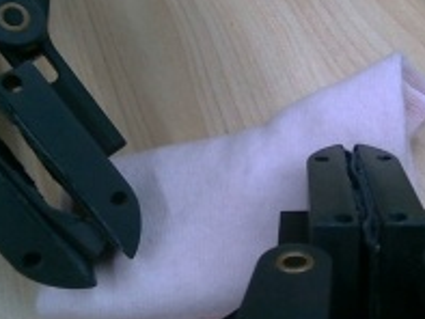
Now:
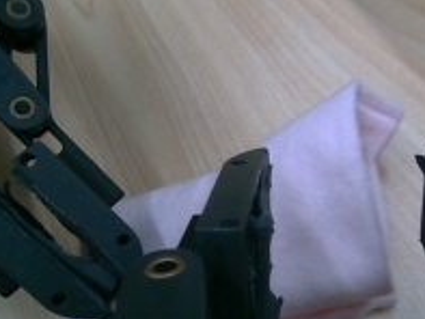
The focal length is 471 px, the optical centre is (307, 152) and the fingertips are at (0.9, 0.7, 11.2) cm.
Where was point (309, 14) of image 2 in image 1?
out of view
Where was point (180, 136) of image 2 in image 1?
[198, 96]
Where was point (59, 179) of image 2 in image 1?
[49, 114]
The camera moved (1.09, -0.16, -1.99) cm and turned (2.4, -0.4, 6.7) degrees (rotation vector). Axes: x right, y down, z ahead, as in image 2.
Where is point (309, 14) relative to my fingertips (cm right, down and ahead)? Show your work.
Same point in image 1: out of view, so can't triangulate
Depth by eye: about 20.5 cm
Right of the camera = (x - centre x) * depth / focal length = (309 - 307) * 20.5 / 471 = 0.1 cm
Down from the camera = (y - centre y) * depth / focal length = (14 - 152) * 20.5 / 471 = -6.0 cm
Offset = (right, down, depth) - fingertips = (0.1, -6.0, 20.5) - (0.9, 0.7, 11.2) = (-0.8, -6.7, 9.3) cm
Between the fingers? no
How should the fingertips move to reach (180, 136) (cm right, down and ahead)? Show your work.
Same point in image 1: (198, 96)
Lens distortion: small
Corrected for the turn = (198, 96) rotated by (-2.4, 0.4, -6.7) degrees = (197, 129)
Parallax in x = 197 - 180 = 17 px
Pixels from centre = 197 - 307 = -110 px
Depth = (focal length * move right - pixels from centre * move ahead) / parallax = (471 * 1.09 - (-110) * (-1.99)) / 17 = (513.39 - 218.9) / 17 = 294.49 / 17 = 17.3 cm
Right of the camera = (x - centre x) * depth / focal length = (180 - 307) * 17.3 / 471 = -4.7 cm
Down from the camera = (y - centre y) * depth / focal length = (136 - 152) * 17.3 / 471 = -0.6 cm
Offset = (right, down, depth) - fingertips = (-4.7, -0.6, 17.3) - (0.9, 0.7, 11.2) = (-5.6, -1.3, 6.1) cm
Between the fingers? no
